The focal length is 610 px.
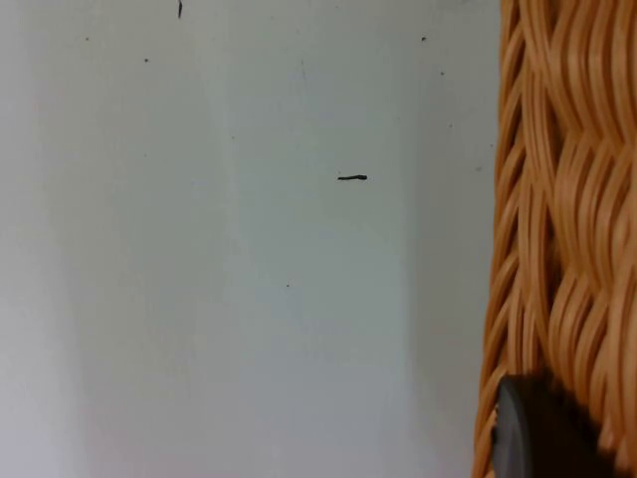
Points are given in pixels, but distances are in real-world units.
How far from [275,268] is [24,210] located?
100 mm

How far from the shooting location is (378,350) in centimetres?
28.9

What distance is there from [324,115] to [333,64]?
0.073 feet

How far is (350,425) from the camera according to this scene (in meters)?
0.287

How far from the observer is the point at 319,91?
26.7cm

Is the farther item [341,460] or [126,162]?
[341,460]

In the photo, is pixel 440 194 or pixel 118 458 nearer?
pixel 118 458

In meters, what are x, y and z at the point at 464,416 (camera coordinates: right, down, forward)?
(0.072, 0.084, 0.311)

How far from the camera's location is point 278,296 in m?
0.268

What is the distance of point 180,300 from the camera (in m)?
0.252

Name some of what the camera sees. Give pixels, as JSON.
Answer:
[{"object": "basket", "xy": [558, 219]}]

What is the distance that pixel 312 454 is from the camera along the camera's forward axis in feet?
0.922

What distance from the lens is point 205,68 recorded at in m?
0.248

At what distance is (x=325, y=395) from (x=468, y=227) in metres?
0.106

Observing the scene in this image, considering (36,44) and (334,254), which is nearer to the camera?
(36,44)

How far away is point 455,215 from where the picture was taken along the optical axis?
0.294 metres

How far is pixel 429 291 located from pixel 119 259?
143 mm

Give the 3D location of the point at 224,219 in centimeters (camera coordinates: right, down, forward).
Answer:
(-4.1, -1.3, 25.6)
